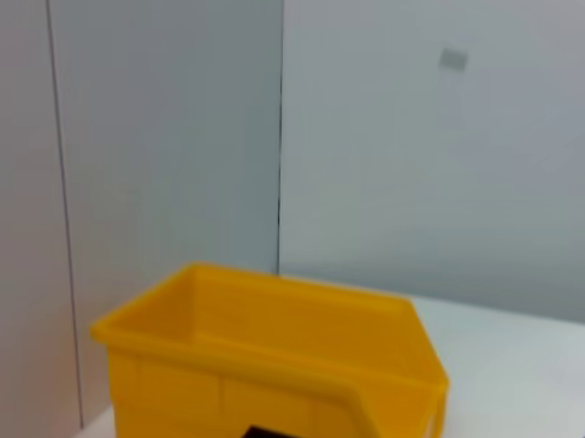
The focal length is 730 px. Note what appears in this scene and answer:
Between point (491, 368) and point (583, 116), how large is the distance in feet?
1.099

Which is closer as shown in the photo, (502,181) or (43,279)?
(43,279)

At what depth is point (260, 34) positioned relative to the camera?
31.87 inches

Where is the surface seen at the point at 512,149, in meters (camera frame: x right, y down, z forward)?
(0.257, -0.081, 0.874)

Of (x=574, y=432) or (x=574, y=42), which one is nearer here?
(x=574, y=432)

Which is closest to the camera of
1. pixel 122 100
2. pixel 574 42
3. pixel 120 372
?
pixel 120 372

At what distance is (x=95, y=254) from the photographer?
0.570m

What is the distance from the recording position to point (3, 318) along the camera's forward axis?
19.02 inches

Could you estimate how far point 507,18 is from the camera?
2.735 ft

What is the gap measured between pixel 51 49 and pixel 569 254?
2.159 feet

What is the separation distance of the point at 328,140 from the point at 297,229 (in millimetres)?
121

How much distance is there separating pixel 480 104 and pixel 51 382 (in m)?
0.573

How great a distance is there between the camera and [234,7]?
0.743 meters

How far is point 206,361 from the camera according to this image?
0.451 m

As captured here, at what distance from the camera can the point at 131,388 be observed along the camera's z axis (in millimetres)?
485

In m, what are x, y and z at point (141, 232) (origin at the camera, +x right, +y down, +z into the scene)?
(-0.130, 0.012, 0.627)

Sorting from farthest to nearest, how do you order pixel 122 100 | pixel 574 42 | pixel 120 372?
1. pixel 574 42
2. pixel 122 100
3. pixel 120 372

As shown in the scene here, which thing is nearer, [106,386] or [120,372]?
[120,372]

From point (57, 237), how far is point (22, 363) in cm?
9.2

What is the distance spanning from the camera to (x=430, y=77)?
2.830 feet

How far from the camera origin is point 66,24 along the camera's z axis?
511mm

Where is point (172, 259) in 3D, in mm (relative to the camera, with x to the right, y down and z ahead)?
(-112, 38, 684)

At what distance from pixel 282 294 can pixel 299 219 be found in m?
0.368
